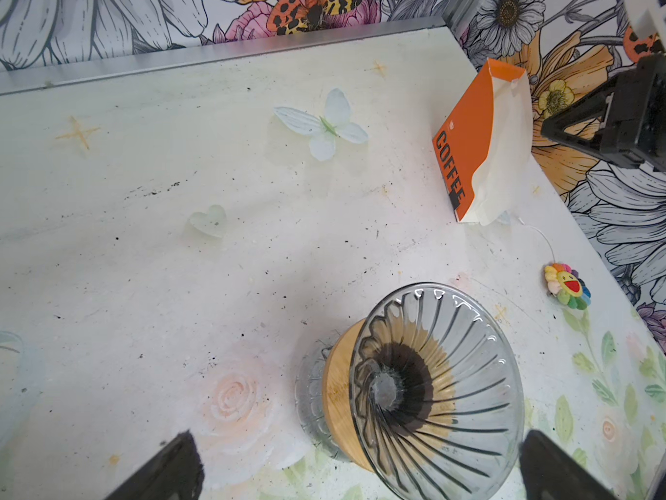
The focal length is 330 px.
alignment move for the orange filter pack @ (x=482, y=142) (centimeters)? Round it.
Slide 15 centimetres right and 3 centimetres up.
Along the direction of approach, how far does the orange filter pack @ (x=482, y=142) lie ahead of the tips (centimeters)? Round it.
Around 35 centimetres forward.
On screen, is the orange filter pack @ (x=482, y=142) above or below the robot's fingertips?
The orange filter pack @ (x=482, y=142) appears above the robot's fingertips in the photo.
